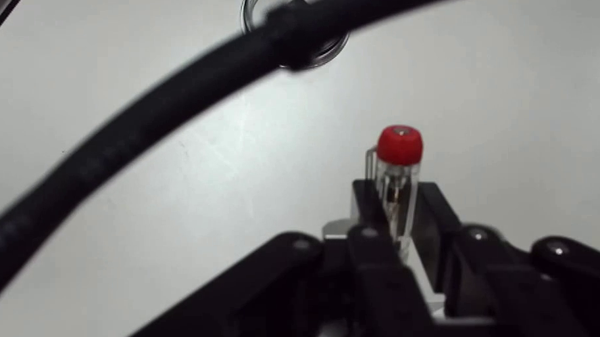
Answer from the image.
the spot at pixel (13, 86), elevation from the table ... 0 millimetres
